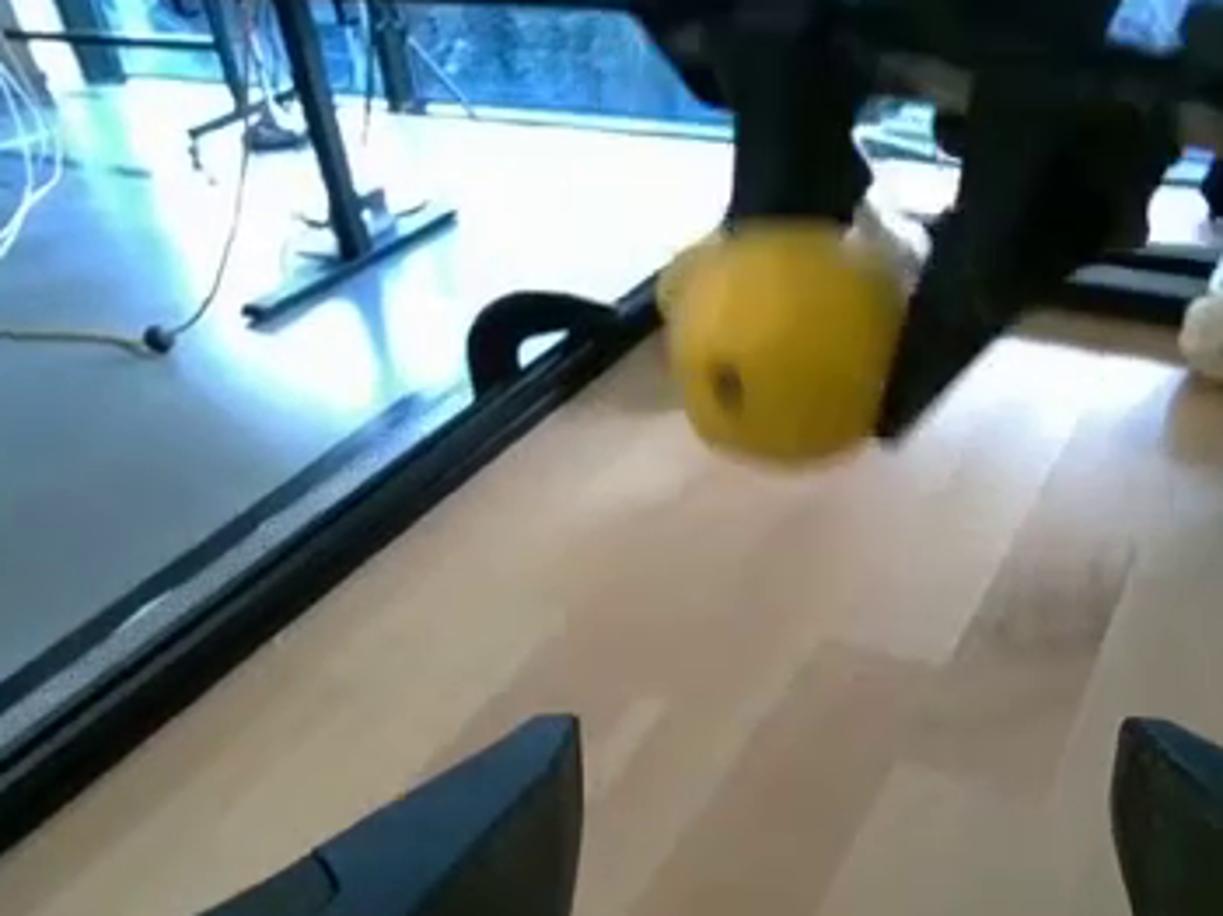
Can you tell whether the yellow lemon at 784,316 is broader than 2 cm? Yes
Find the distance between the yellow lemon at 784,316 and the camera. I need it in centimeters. 21.7 cm
